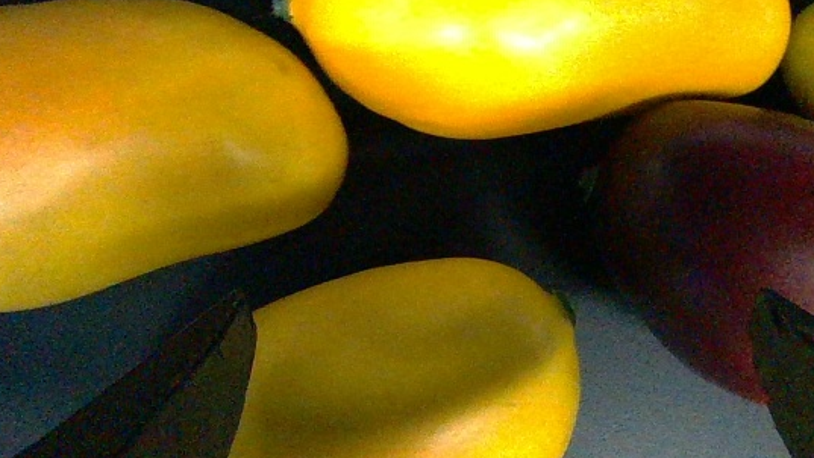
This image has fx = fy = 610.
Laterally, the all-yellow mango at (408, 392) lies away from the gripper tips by 13 mm to the left.
